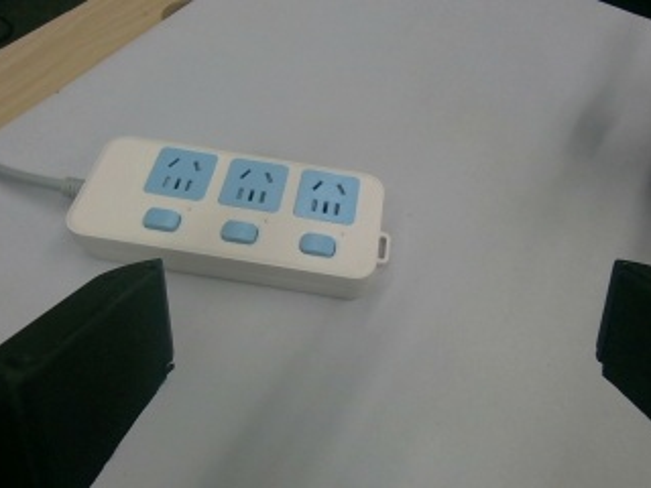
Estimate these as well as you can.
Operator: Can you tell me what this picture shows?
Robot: A white power strip with light blue sockets and switches lies on a pale surface, with dark gripper fingers at the left and right edges of the view.
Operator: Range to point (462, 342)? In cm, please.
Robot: 24.4 centimetres from the camera.
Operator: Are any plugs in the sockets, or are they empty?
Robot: All three sockets are empty.
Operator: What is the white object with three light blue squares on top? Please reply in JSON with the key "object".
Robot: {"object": "power strip"}
